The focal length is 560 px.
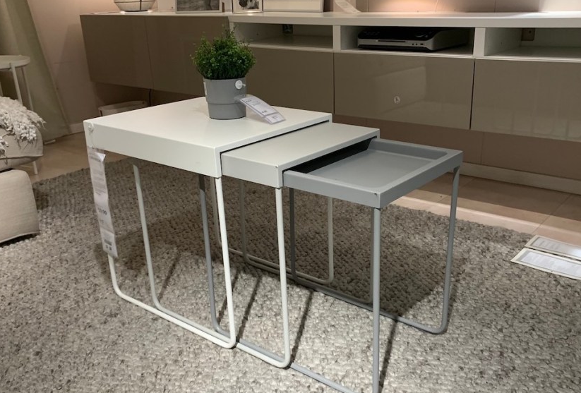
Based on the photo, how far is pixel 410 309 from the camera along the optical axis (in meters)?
1.64

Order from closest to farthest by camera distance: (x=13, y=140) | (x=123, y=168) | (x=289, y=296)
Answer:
(x=289, y=296), (x=13, y=140), (x=123, y=168)

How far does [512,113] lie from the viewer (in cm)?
215

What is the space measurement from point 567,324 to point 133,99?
3472 millimetres

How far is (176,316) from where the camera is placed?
5.44 ft

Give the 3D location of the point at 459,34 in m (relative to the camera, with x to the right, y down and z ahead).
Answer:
(0.77, -0.73, 2.49)

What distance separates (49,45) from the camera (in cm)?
367

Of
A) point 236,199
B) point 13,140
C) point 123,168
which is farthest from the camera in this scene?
point 123,168

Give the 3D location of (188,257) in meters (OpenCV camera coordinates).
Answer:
(-0.37, 0.22, 2.03)

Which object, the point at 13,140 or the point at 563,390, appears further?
the point at 13,140

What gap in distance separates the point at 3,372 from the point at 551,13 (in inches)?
88.8

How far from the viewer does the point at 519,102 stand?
2119 millimetres

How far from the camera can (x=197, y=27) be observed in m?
3.04

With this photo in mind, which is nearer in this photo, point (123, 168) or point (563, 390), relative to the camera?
point (563, 390)

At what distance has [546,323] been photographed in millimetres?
1547

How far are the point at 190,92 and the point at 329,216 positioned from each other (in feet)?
5.94

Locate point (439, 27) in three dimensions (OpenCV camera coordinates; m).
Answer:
(0.64, -0.72, 2.35)

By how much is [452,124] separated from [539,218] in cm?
52

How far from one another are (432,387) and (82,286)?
1.17 metres

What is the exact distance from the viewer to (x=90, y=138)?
1585 mm

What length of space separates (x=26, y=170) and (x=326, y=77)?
5.73ft

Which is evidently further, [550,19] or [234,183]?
[234,183]

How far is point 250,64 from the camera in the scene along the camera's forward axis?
1534 millimetres
